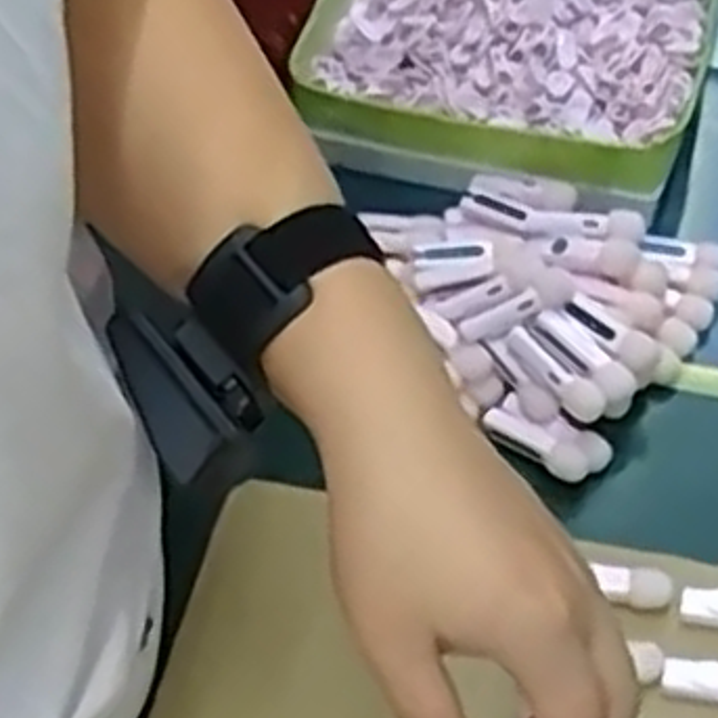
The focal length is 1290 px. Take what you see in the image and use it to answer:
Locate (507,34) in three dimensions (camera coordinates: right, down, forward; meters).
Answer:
(0.089, -0.192, 0.778)

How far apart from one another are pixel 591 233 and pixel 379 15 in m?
0.219

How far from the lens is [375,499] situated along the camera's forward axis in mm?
389

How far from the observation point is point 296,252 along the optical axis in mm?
409

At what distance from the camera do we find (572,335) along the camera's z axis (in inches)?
26.65

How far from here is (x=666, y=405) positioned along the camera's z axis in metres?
0.708

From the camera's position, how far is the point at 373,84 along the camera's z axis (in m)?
0.804

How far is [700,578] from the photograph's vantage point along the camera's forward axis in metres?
0.608

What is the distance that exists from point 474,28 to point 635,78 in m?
0.102

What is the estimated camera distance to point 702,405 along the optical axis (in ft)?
2.307

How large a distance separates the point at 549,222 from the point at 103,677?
40.9 cm

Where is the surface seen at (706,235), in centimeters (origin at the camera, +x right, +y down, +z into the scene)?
(20.8, -7.3, 76.9)

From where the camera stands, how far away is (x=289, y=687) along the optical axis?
61.0cm

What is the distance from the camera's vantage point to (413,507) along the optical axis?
38.5 centimetres

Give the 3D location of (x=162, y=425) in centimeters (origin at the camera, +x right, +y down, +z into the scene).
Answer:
(-6.5, 2.2, 42.7)
